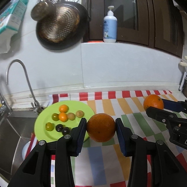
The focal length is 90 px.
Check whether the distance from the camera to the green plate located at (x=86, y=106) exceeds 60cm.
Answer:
No.
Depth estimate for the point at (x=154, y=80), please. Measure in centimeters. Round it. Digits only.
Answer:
43
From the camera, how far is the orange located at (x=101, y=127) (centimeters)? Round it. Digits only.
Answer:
10
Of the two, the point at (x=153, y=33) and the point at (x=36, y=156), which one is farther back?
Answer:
point at (x=153, y=33)
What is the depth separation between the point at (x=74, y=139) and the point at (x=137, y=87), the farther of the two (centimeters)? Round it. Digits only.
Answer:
35
